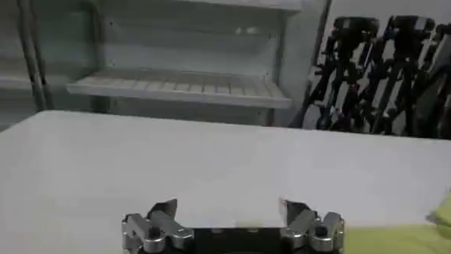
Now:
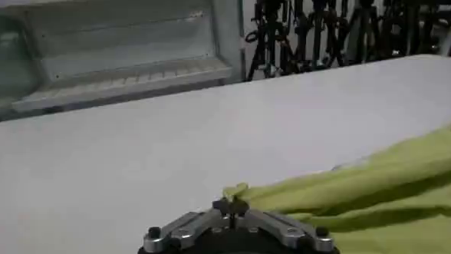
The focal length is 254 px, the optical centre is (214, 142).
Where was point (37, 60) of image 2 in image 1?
[99, 45]
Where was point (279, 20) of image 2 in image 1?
[353, 60]
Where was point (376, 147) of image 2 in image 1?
out of view
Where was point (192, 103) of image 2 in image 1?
[250, 142]
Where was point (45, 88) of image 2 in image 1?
[99, 75]
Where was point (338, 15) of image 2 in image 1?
[419, 68]
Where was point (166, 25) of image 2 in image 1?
[230, 38]
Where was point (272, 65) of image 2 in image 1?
[332, 105]
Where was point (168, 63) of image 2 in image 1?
[223, 76]
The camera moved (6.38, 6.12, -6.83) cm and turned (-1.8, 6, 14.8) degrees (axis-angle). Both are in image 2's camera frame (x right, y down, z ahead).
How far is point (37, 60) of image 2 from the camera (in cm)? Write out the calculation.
In image 1: (99, 45)
Lens distortion: small
With the camera's turn undone = (99, 45) rotated by (1.8, -6, -14.8) degrees = (40, 68)
Shift in y = 68 - 60 = 8 px, too small to triangulate
Estimated depth ≈ 124.4 cm
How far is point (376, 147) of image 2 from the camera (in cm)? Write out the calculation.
In image 1: out of view, so can't triangulate
Estimated depth ≈ 33.9 cm
